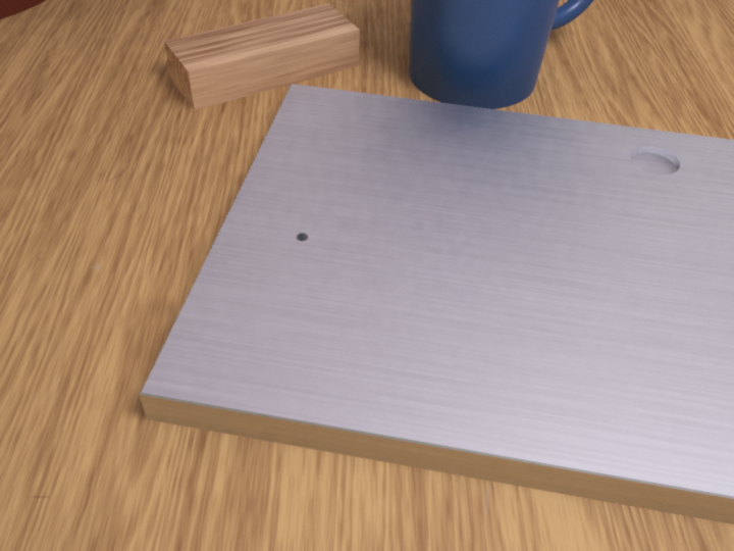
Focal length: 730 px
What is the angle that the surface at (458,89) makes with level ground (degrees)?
87

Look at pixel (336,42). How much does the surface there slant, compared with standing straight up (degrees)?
0

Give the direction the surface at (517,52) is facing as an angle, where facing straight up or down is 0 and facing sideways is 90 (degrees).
87

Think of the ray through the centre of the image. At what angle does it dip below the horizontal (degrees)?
45

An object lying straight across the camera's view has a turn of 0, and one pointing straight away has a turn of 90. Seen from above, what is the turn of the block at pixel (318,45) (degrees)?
31

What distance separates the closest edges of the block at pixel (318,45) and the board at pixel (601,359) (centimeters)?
2

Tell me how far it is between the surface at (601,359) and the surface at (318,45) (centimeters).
21

